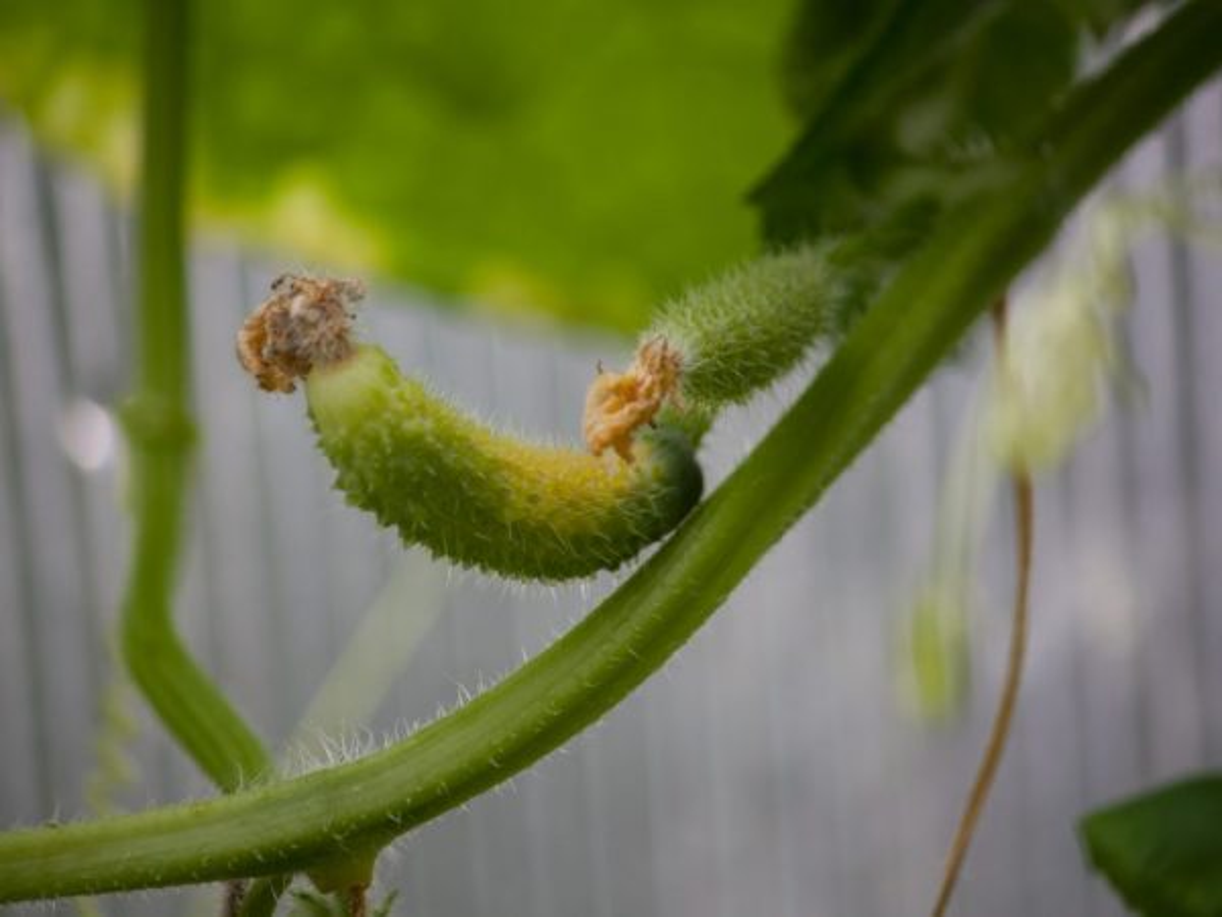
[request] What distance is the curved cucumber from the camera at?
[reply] 24 cm
